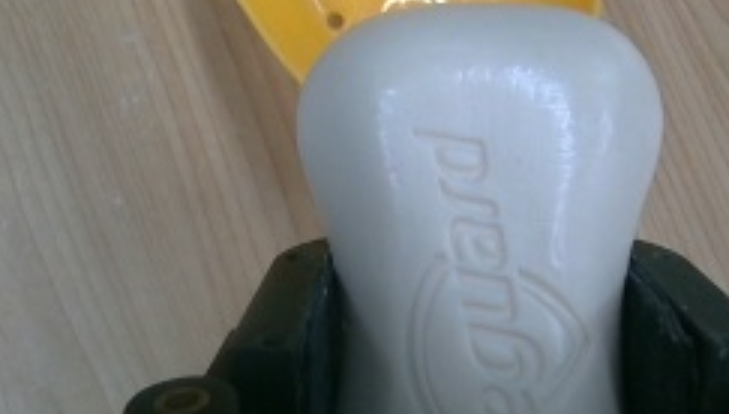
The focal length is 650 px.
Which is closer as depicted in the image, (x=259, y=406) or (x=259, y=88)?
(x=259, y=406)

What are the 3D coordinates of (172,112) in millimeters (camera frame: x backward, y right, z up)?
(-184, -51, 25)

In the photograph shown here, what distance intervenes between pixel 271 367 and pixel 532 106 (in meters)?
0.04

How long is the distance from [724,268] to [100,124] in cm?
17.8

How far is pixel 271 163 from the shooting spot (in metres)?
0.18

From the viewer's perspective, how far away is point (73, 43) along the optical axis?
0.19m

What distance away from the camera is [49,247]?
179mm

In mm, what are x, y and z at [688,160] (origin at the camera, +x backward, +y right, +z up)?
(-182, 94, 14)

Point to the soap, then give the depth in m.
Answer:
(478, 334), 0.066 m

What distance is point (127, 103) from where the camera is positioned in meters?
0.18

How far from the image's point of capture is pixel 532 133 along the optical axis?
0.220 ft

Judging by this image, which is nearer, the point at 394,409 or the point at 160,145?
the point at 394,409

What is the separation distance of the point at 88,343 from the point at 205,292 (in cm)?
3.3

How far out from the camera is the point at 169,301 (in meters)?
0.18

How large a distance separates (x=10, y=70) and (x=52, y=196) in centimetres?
3.6

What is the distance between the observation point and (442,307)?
6.7cm

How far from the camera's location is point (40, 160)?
18.2cm
